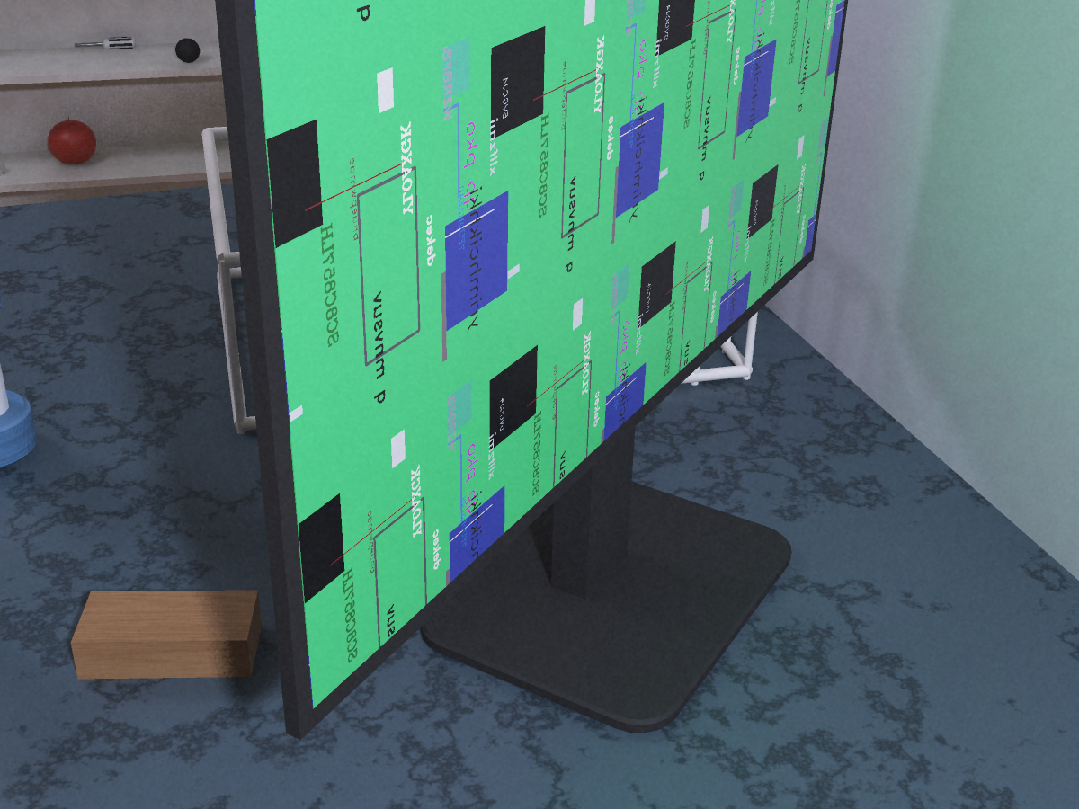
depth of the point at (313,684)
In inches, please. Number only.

22.3

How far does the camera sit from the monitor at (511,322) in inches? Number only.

24.8

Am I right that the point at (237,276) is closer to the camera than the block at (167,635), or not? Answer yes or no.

No

